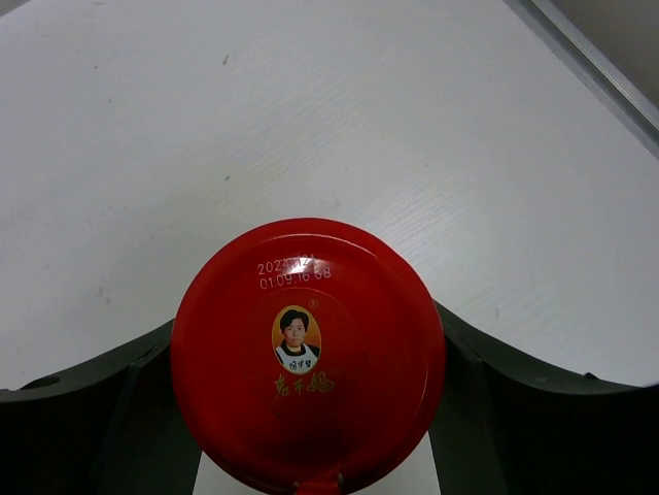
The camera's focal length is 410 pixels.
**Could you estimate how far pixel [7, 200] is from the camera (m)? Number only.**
0.273

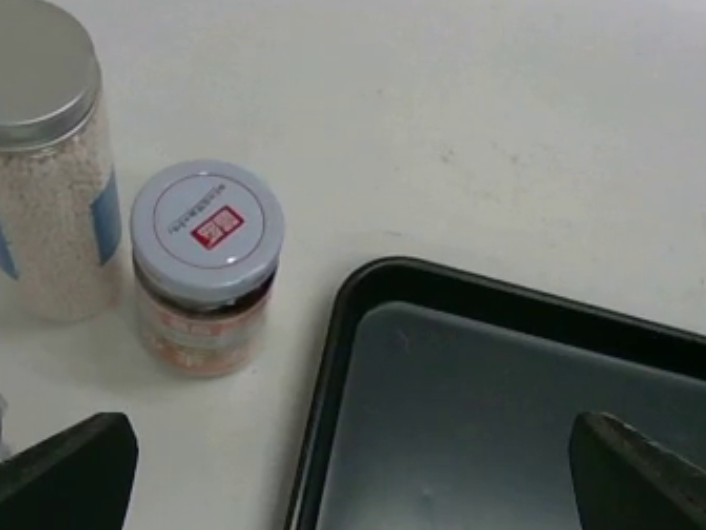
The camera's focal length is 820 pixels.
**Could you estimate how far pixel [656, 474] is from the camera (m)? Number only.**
0.105

